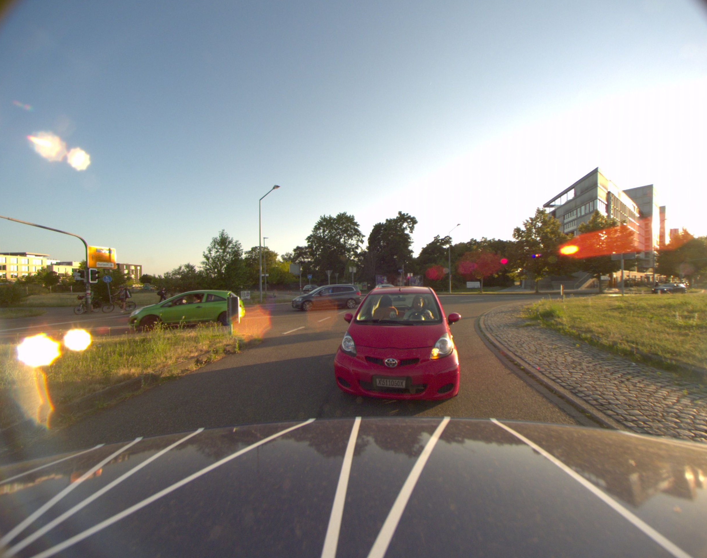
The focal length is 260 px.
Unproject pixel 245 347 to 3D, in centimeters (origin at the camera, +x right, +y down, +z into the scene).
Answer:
(-277, 178, 675)

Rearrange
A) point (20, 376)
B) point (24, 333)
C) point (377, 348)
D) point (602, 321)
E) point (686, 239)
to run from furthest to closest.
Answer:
point (686, 239) → point (24, 333) → point (602, 321) → point (20, 376) → point (377, 348)

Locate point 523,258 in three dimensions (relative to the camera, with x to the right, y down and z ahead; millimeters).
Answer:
(26046, -3001, 39574)

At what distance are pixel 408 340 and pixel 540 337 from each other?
5658 mm

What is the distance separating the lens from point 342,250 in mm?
72712

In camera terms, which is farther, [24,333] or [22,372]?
[24,333]

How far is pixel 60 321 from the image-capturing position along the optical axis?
15.5m

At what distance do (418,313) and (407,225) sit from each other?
47935mm

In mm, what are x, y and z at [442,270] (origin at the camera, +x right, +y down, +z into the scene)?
(19862, -1820, 57904)

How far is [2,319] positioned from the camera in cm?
1686

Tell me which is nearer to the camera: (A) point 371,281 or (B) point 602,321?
(B) point 602,321

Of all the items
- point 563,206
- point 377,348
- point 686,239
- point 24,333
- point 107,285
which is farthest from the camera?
point 563,206

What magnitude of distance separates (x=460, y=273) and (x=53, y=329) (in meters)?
74.9

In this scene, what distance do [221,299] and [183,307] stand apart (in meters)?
1.35

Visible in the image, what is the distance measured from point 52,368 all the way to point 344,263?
63510mm

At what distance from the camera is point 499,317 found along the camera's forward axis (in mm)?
10871

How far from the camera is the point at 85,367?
4.92 metres

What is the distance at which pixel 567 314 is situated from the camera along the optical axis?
9.65 m

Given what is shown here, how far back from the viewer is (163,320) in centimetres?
975

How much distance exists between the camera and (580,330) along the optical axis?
6.93 metres

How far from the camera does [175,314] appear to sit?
32.5ft

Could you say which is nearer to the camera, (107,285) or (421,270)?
(107,285)

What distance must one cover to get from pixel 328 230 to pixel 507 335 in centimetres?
6707
